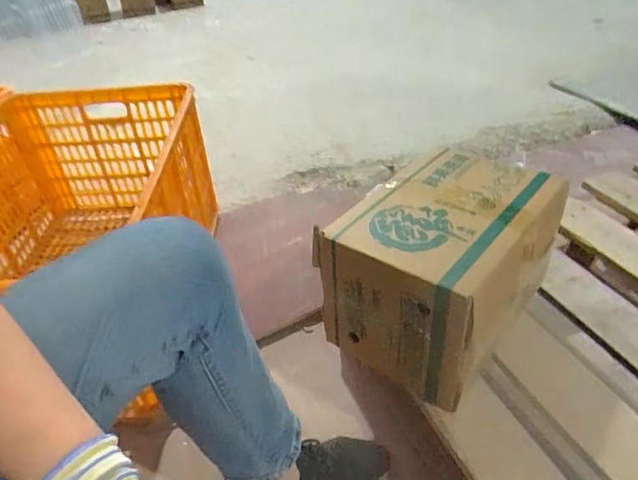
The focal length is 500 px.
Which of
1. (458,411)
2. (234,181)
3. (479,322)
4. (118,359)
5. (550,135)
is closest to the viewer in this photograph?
(118,359)

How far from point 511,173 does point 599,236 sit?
0.363 metres

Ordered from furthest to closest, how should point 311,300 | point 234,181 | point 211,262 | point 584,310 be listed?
point 234,181, point 311,300, point 584,310, point 211,262

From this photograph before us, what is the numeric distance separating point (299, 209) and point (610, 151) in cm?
95.1

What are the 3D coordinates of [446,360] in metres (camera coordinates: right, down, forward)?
(0.151, 0.142, 0.595)

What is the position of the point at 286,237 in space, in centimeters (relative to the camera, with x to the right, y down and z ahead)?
(-7.6, -0.7, 116.6)

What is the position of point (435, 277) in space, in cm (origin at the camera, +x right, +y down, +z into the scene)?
(12.9, 4.2, 55.7)

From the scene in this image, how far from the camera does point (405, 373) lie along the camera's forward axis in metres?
0.655

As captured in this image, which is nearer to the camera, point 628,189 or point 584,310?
point 584,310

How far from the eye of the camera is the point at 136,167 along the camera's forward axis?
45.39 inches

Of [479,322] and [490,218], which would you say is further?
[490,218]

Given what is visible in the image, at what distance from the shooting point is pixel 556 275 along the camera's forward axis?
84.4cm

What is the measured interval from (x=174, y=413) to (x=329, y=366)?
0.421 meters

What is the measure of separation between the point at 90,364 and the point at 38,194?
934 mm

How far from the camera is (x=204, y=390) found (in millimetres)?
482

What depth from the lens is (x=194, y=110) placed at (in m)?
1.003

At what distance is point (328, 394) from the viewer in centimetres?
84.2

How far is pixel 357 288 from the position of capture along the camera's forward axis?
2.112ft

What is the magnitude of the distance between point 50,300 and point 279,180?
963 mm

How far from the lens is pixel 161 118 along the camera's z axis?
107.1 cm

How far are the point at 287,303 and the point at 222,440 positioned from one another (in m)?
0.487

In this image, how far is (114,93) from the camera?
102.0cm

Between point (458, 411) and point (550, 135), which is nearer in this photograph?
point (458, 411)
